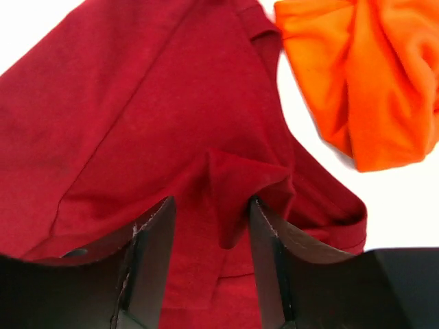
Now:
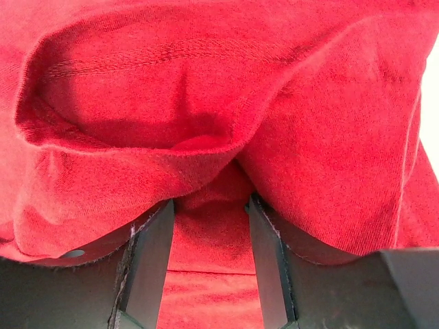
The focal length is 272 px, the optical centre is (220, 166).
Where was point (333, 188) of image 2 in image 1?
hidden
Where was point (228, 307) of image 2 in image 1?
out of view
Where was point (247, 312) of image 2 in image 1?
out of view
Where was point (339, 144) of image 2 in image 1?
hidden
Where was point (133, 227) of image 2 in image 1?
on the gripper
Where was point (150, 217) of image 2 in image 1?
on the gripper
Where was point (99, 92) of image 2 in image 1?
hidden
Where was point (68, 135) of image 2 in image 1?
hidden
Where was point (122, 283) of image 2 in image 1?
on the gripper
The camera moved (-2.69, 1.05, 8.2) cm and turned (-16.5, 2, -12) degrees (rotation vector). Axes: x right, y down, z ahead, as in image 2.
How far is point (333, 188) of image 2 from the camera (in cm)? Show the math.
In image 1: hidden, so can't triangulate
Depth ≈ 12.6 cm
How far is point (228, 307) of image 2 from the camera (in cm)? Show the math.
In image 1: out of view, so can't triangulate
Depth ≈ 15.8 cm
